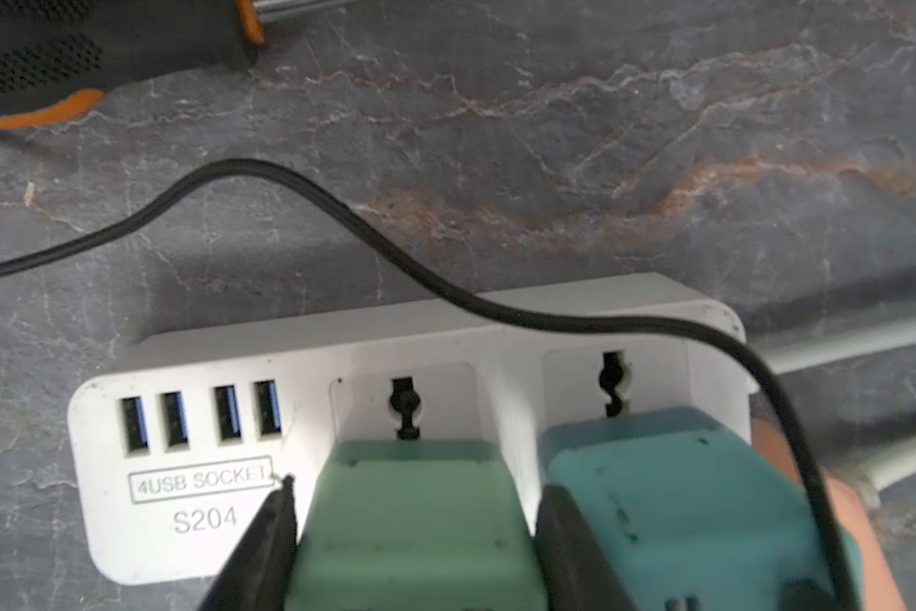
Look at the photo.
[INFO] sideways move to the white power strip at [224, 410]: 1.8 in to the left
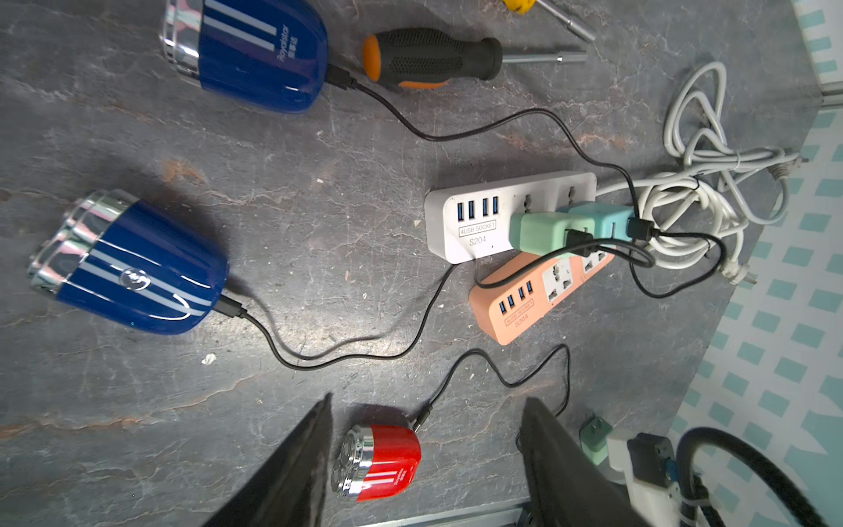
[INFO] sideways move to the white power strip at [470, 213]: 1.3 in to the right
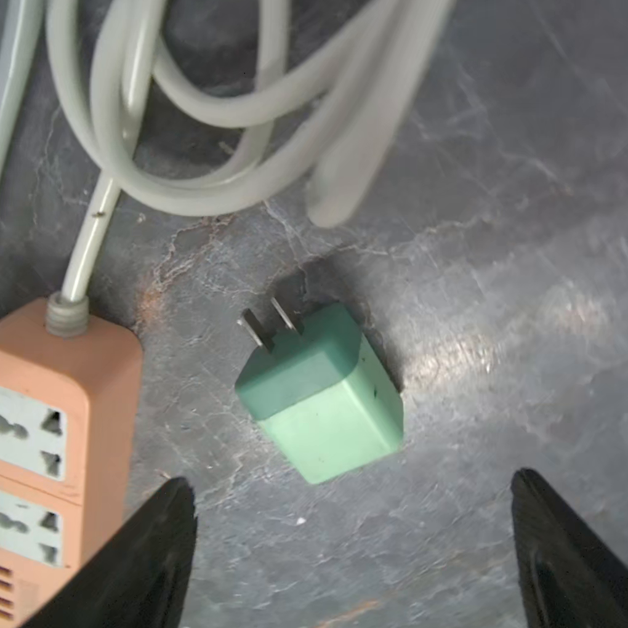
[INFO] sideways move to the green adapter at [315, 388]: 0.4 in to the left
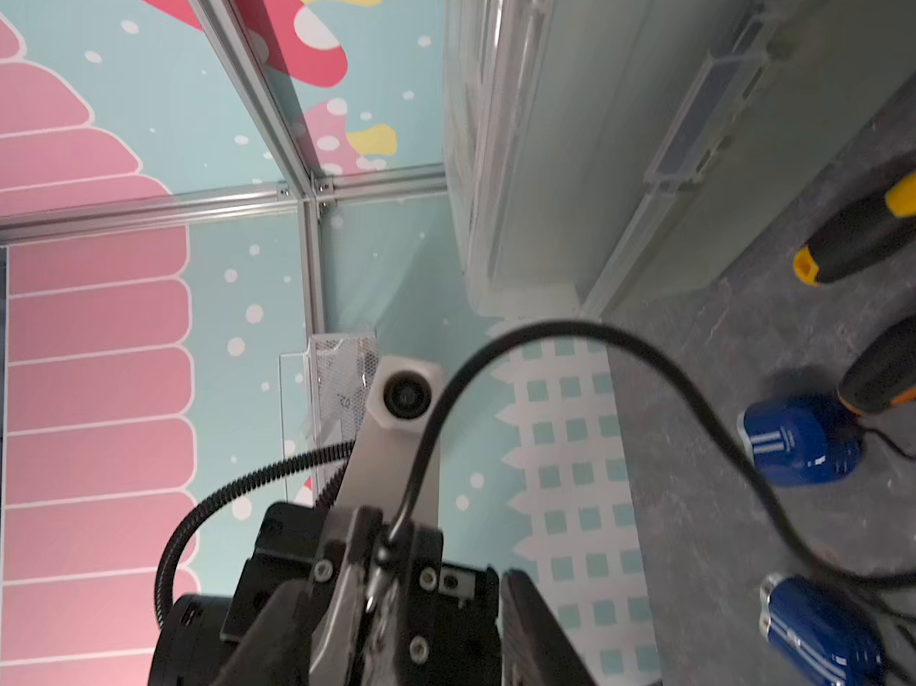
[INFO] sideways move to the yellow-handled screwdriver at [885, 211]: 9.6 in to the right
